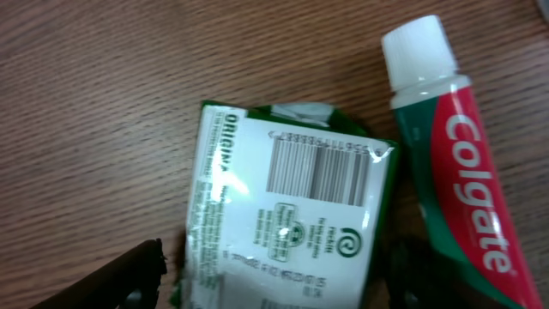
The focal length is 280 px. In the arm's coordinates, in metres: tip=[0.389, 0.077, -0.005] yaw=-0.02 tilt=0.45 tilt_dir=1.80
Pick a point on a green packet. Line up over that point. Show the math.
Green packet: at (294, 174)
Going straight down, the gripper lands at: (272, 253)
Offset right in the image: about 0.008 m
Offset up in the image: about 0.029 m
Image right, in the arm's axes = (cos(yaw), sin(yaw)) = (cos(-0.02), sin(-0.02)) = (1.000, -0.020)
Image up, in the arm's axes = (-sin(yaw), cos(yaw)) = (0.020, 1.000)
Move = offset right * image right + offset up * image up = 0.008 * (1.000, -0.020) + 0.029 * (0.020, 1.000) = (0.009, 0.029) m
New position = tip + move = (0.389, 0.077) + (0.009, 0.029) = (0.398, 0.106) m
Length of the move = sqrt(0.009^2 + 0.029^2) = 0.030 m
Lined up to begin with (within 0.02 m)? 0.030 >= 0.02, so no
